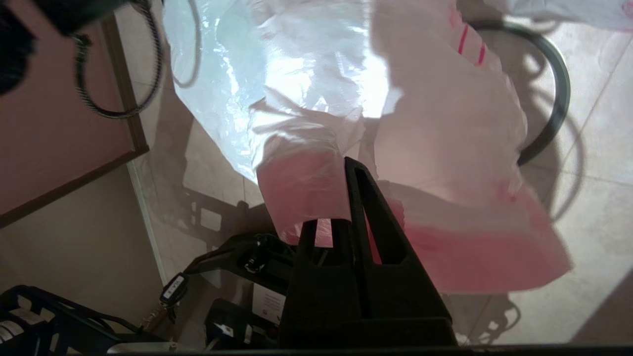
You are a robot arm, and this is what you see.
1. The point at (194, 181) farther than the point at (516, 334) by in centimeters?
14.2
2. Judging from the image, how far is the point at (132, 173) from the point at (21, 313) in centimeters?
48.8
3. In this picture, how far from the camera is the point at (501, 35) in centimeters?
44.9
